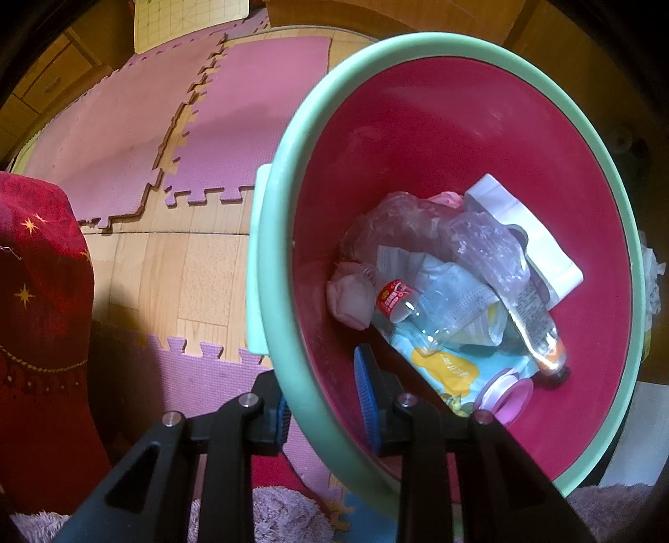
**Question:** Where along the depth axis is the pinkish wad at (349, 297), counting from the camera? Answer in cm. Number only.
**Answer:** 21.7

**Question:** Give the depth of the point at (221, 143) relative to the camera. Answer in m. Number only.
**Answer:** 0.345

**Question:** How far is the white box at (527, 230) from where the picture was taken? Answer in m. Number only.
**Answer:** 0.138

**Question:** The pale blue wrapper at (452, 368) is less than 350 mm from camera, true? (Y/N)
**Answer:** Y

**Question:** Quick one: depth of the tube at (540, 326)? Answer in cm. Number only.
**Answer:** 13.1

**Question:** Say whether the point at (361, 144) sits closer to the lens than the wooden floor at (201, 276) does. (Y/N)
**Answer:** Y

